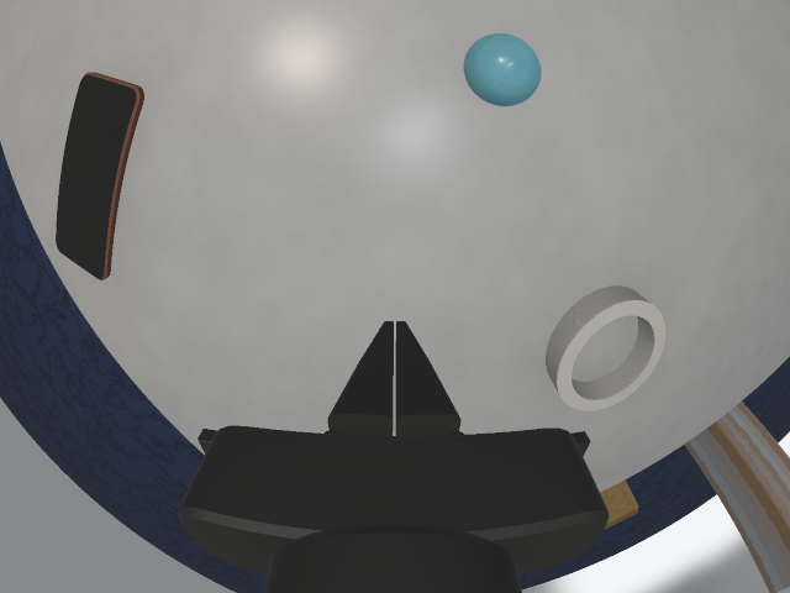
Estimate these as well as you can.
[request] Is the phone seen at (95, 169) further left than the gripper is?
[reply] yes
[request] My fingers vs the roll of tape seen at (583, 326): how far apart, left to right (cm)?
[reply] 12.3 centimetres right to line up with the roll of tape seen at (583, 326).
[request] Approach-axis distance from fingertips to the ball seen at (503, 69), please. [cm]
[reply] That'd be 1.5 centimetres.
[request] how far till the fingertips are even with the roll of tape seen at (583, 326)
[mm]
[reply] Approximately 30 millimetres.
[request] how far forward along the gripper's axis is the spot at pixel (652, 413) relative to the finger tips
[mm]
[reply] 55 millimetres in the pointing direction.
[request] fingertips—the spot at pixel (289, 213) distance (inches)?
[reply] About 3.8 inches straight-line.
